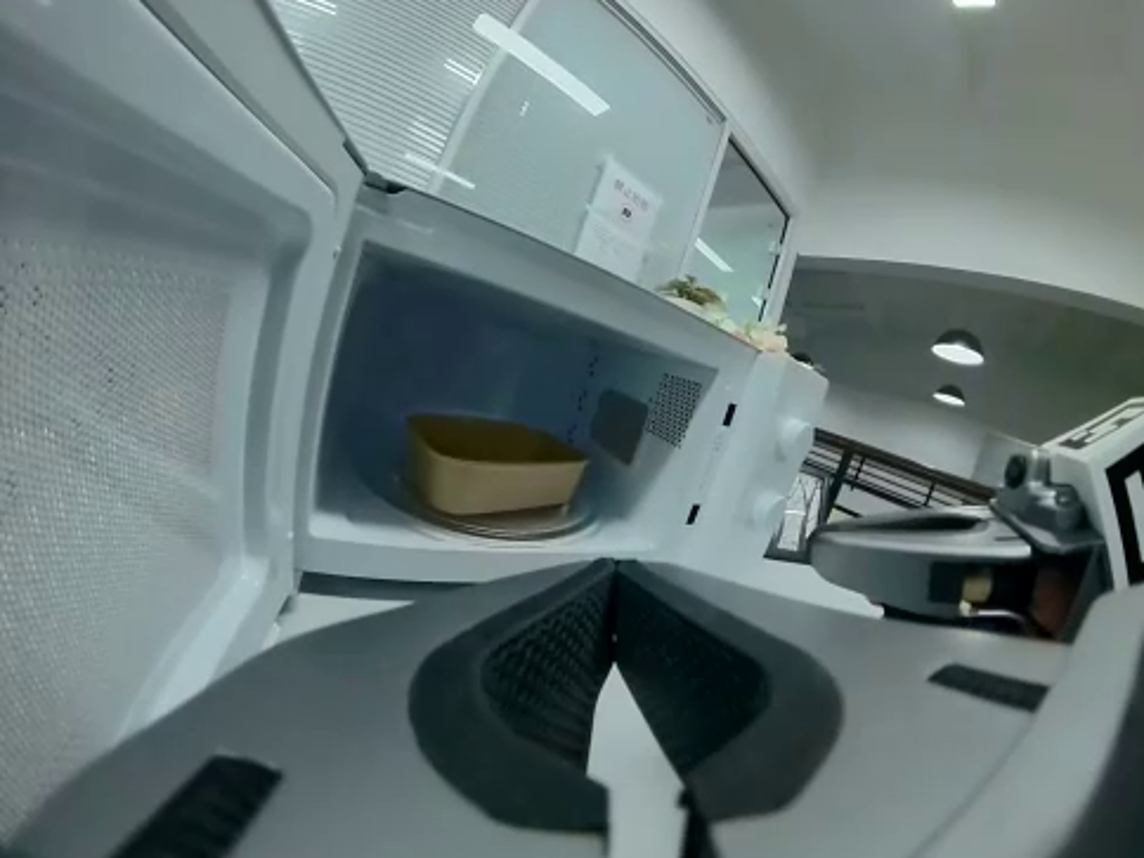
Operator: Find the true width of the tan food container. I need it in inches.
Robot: 6.1
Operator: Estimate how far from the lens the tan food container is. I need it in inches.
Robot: 10.1
